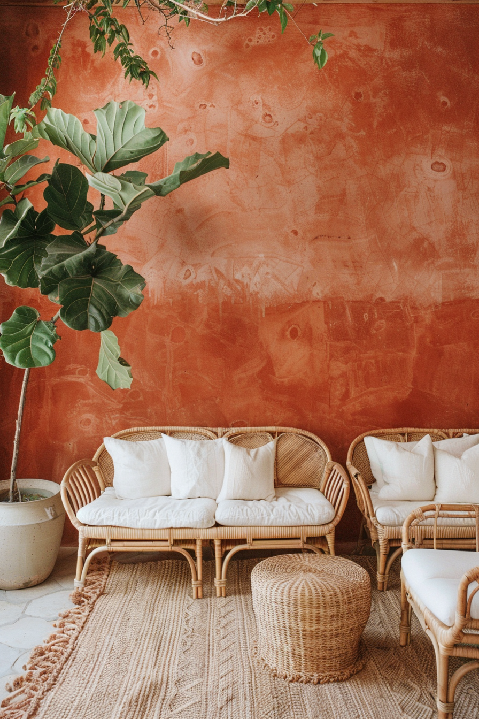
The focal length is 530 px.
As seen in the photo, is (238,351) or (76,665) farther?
(238,351)

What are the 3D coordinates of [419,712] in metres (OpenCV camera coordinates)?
(0.71, 1.38, 2.09)

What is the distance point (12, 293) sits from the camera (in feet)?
12.3

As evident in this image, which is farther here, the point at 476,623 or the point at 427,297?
the point at 427,297

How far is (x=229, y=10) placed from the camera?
146 inches

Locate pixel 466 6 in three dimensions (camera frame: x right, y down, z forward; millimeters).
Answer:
(1613, -2505, 3781)

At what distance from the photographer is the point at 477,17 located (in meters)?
3.78

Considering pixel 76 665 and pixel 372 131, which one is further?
pixel 372 131

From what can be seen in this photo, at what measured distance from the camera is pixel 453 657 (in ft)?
8.16

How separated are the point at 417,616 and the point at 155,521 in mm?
1442

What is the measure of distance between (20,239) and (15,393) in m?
1.42

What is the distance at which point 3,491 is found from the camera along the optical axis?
3.39 m

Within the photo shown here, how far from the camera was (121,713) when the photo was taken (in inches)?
81.4

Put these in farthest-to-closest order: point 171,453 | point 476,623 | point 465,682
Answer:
point 171,453, point 465,682, point 476,623

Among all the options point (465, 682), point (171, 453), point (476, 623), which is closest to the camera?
point (476, 623)

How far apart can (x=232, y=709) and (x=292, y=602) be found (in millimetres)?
465

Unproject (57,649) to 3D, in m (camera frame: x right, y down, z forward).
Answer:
(-0.85, 1.35, 2.49)

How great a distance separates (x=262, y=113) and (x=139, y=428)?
7.77 feet

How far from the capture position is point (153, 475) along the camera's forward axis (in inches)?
134

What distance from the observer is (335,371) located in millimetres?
3809

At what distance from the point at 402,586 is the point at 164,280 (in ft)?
7.98

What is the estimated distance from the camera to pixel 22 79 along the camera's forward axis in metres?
3.72

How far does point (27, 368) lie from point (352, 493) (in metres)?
2.37
